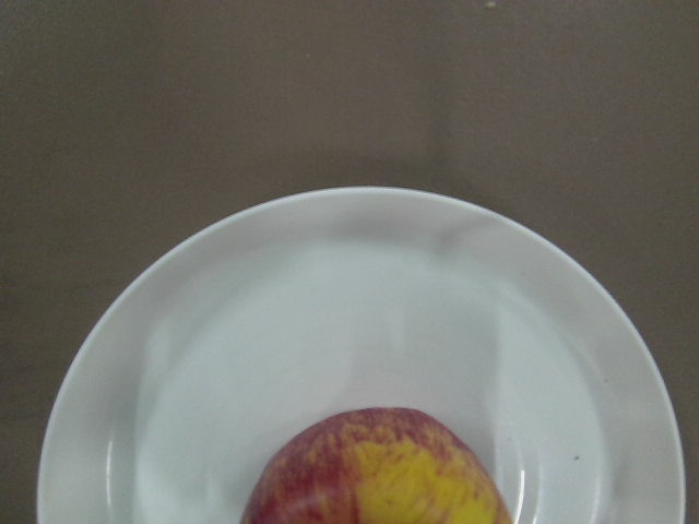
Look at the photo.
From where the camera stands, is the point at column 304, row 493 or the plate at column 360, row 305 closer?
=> The point at column 304, row 493 sits closer.
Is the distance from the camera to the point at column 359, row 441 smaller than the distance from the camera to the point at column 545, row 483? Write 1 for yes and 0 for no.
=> 1
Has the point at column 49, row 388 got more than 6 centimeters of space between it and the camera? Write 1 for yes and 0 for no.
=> 1
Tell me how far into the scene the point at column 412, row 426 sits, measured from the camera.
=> Looks like 13.8 centimeters.
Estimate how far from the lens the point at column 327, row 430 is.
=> Roughly 14.0 centimeters from the viewpoint.
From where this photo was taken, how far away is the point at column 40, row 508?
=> The camera is 13.9 centimeters from the point at column 40, row 508.
